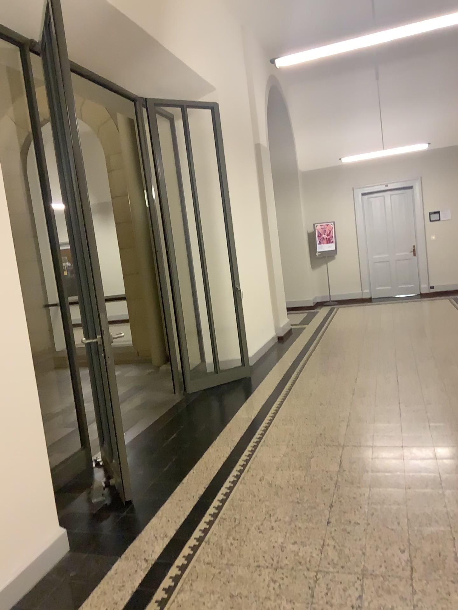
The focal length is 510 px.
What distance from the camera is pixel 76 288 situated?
306cm

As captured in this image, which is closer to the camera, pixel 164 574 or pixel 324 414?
pixel 164 574

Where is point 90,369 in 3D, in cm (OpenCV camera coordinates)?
(-93, 48, 344)

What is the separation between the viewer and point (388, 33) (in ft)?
12.3

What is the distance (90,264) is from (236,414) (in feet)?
7.01

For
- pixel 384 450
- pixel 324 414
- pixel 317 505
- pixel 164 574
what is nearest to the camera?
pixel 164 574

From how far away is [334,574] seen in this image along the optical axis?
7.43 feet

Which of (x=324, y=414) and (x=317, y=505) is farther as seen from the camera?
(x=324, y=414)

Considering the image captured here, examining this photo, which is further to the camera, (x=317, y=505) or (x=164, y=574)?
(x=317, y=505)

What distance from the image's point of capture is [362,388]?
15.8 ft

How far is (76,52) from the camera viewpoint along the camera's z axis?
4.02 m

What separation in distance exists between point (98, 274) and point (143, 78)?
2.50 meters

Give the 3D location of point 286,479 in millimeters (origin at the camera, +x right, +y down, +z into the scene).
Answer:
(369, 1143, 3209)

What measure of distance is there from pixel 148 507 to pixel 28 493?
80 centimetres

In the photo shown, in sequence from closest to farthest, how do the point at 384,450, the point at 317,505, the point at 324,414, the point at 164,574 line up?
the point at 164,574 < the point at 317,505 < the point at 384,450 < the point at 324,414

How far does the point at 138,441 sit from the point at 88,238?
1760mm

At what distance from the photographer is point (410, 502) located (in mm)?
2766

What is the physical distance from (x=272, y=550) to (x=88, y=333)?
1674mm

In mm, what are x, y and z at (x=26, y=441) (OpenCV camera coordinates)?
(-985, 697, 2479)

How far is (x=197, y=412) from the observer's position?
184 inches

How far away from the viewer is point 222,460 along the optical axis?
3.63 meters

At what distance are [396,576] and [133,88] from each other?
173 inches

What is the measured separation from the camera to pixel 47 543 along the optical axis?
102 inches
